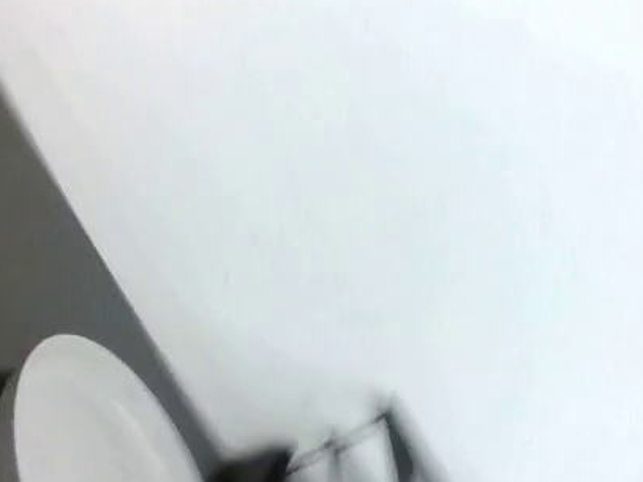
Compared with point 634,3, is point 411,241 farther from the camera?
yep

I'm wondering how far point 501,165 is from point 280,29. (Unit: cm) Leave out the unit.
17.6

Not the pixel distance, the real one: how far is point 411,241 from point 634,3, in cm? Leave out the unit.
21.7

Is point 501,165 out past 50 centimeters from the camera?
yep

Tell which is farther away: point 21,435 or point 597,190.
point 597,190

